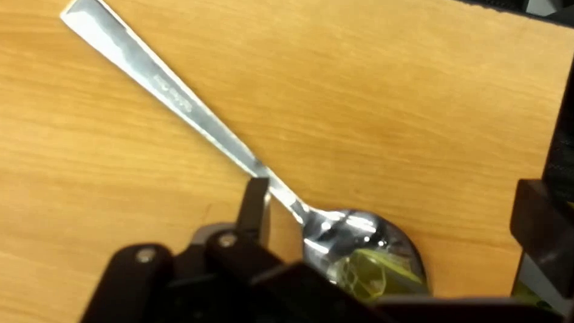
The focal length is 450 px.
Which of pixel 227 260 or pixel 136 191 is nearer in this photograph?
pixel 227 260

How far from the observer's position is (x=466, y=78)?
0.188m

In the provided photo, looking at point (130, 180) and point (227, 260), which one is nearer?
point (227, 260)

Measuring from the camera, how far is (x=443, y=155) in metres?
0.192

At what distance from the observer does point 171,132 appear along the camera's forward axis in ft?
0.643

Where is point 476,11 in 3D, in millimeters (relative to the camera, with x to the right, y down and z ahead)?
(81, -65, 185)

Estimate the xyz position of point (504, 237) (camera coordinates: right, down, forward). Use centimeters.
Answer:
(9.6, 3.4, 19.4)

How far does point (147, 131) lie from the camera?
19.6cm

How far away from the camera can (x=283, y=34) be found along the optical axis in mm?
190

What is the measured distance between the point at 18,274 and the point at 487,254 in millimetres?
208

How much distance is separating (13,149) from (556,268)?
0.703 feet

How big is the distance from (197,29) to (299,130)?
0.202 ft

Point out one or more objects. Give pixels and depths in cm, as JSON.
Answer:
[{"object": "spoon", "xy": [213, 132], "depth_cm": 19.3}, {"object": "desk", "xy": [408, 79], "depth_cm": 19.0}]

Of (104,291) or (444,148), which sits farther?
(444,148)

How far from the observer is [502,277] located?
19.5 centimetres

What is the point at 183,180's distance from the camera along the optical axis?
0.198 metres

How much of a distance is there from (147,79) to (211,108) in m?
0.030

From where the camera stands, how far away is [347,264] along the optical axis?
0.196 m
